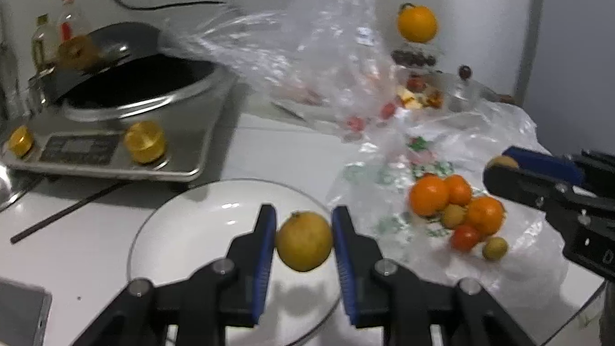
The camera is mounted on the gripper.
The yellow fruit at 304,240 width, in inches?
I'd estimate 0.9 in.
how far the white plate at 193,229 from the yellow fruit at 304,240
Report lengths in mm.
Just about 177 mm.
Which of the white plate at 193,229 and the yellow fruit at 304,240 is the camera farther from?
Farther: the white plate
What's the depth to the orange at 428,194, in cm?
Roughly 25.8 cm.
